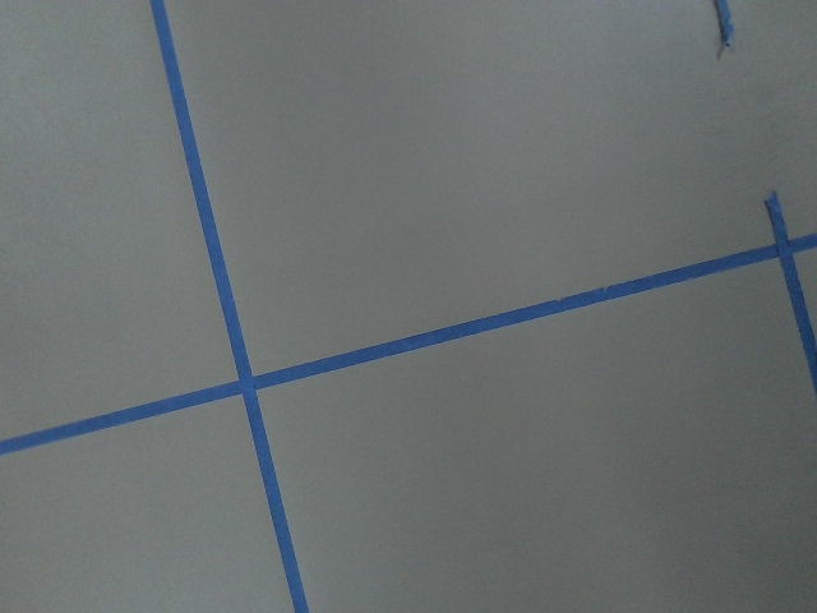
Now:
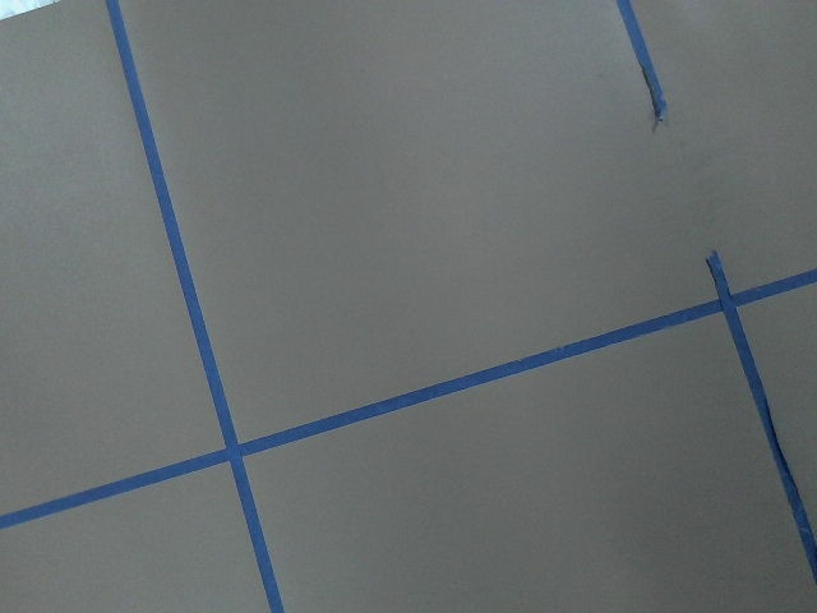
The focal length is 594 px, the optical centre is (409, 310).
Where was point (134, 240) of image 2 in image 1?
[147, 154]
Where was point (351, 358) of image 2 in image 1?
[377, 290]
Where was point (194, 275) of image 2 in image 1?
[211, 194]
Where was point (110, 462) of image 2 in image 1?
[115, 390]
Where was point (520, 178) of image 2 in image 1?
[568, 103]
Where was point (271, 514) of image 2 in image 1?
[285, 451]
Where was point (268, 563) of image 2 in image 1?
[280, 503]
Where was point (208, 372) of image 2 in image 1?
[223, 299]
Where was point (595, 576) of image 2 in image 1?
[626, 531]
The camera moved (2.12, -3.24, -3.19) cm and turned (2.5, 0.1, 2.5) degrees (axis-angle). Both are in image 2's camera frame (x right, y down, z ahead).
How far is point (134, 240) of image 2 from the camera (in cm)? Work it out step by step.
Same point in image 1: (147, 154)
Lens distortion: small
With the camera's turn undone = (147, 154) rotated by (-2.5, -0.1, -2.5) degrees = (142, 193)
Shift in y = 193 − 240 = -47 px
Pixels from centre = 193 − 310 = -117 px
Depth = (focal length × move down − pixels from centre × move ahead) ÷ shift = (594 × (-3.24) − (-117) × (-3.19)) ÷ (-47) = (-1924.56 − 373.23) ÷ (-47) = -2297.79 ÷ (-47) = 48.9 cm
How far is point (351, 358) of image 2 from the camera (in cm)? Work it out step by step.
Same point in image 1: (377, 290)
Lens distortion: small
With the camera's turn undone = (377, 290) rotated by (-2.5, -0.1, -2.5) degrees = (376, 317)
Shift in y = 317 − 358 = -41 px
Pixels from centre = 317 − 310 = 7 px
Depth = (focal length × move down − pixels from centre × move ahead) ÷ shift = (594 × (-3.24) − 7 × (-3.19)) ÷ (-41) = (-1924.56 − (-22.33)) ÷ (-41) = -1902.23 ÷ (-41) = 46.4 cm
